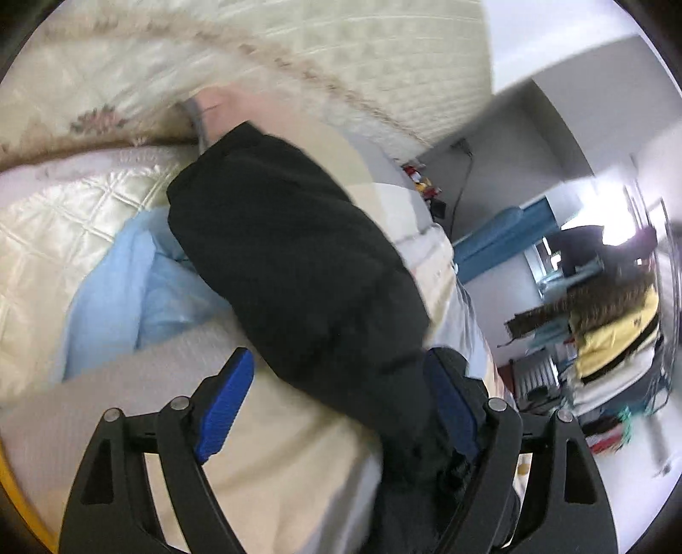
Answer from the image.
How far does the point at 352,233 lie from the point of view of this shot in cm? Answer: Approx. 21.2 cm
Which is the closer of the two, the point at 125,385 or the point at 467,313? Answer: The point at 125,385
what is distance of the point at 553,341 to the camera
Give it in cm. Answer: Approx. 132.9 cm
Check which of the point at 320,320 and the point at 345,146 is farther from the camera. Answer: The point at 345,146
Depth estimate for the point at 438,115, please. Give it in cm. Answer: Approx. 56.1 cm
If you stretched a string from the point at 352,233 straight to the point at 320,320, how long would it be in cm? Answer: Approx. 7.8 cm
